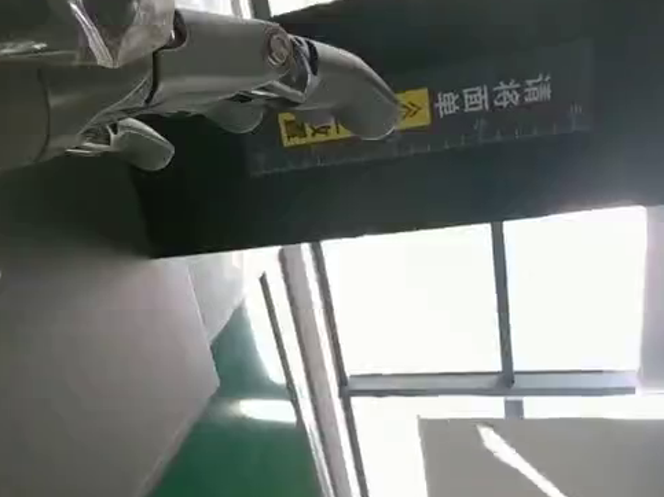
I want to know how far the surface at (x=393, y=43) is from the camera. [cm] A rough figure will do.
28 cm
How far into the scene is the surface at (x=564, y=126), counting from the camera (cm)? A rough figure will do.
29 cm
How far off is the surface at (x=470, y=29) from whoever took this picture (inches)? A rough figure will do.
11 in
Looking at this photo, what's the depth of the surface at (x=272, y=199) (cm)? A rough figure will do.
31 cm
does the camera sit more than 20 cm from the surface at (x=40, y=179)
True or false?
true
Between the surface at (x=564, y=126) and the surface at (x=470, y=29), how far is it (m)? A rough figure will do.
0.06 m
